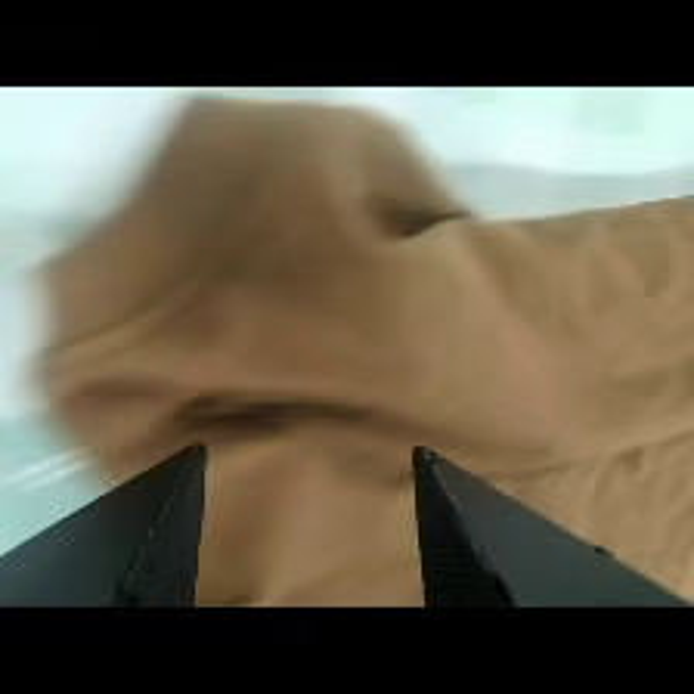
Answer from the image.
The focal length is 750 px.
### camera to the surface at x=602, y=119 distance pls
29.7 centimetres.

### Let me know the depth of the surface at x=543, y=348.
32.4 centimetres.

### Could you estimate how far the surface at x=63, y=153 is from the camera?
21.0 centimetres.

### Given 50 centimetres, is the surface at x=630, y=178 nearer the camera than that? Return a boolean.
True

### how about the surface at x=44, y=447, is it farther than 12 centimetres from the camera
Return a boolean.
True

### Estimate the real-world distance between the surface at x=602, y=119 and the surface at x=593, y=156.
1.5 centimetres.

